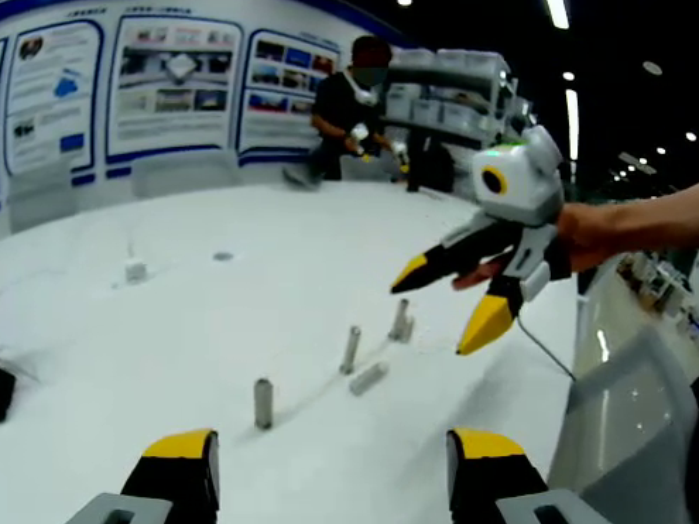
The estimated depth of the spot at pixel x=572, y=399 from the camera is 12.9 inches.
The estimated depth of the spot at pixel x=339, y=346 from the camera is 14.0 inches.
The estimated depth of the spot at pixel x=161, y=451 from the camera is 2.6 inches.
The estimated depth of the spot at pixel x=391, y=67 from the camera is 96.5 inches.
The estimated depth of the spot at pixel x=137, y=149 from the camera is 61.0 inches.
